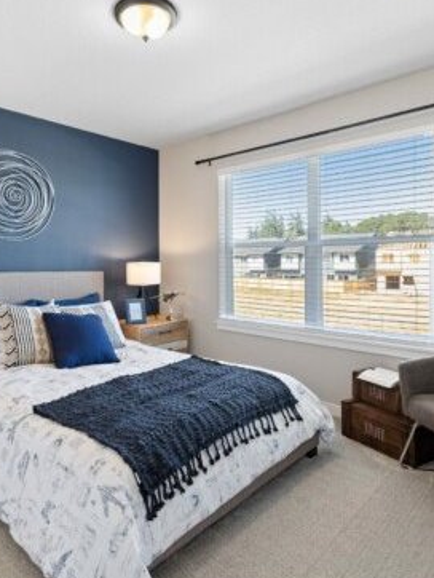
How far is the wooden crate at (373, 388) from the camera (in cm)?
270.9
